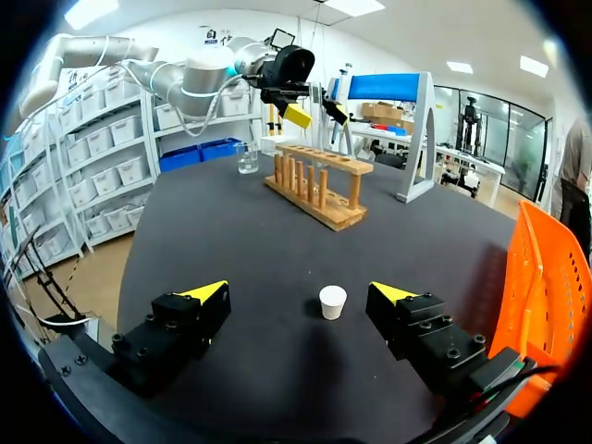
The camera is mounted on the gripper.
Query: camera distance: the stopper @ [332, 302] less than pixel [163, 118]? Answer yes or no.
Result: yes
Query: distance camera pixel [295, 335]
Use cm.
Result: 13.8cm
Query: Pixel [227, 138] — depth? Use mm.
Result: 2164mm
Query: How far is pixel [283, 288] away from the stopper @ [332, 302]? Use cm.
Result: 6.2cm
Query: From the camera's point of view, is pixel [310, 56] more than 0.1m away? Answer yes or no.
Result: yes
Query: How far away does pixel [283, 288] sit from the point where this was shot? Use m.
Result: 0.183m
